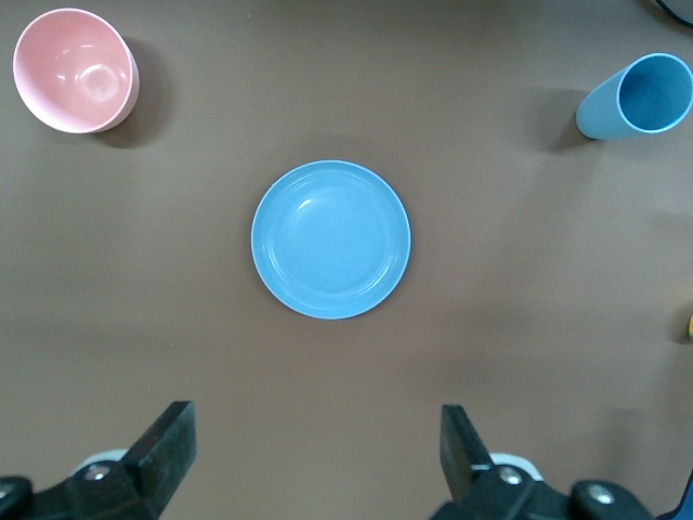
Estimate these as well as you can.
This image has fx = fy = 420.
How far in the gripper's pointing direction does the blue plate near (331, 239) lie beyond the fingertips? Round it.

0.39 metres.

